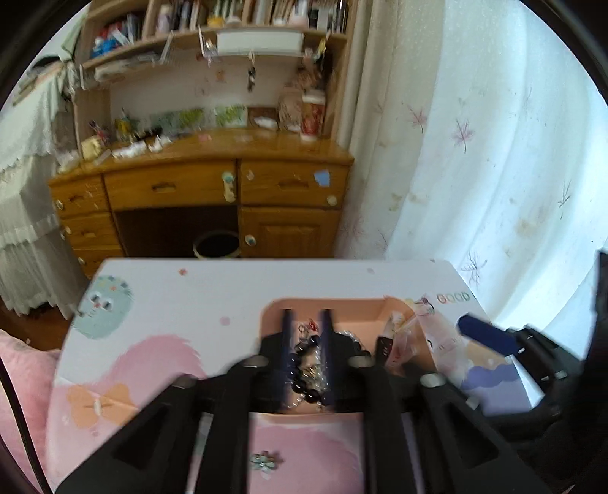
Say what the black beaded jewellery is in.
An orange-pink tray

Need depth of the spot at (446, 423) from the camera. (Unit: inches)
1.7 inches

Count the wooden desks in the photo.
There is one wooden desk.

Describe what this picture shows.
A black gripper reaches over a white table with cartoon prints and a tray of jewellery, with a cluttered wooden desk and pale curtains behind it.

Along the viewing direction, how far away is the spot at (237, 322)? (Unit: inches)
10.6 inches

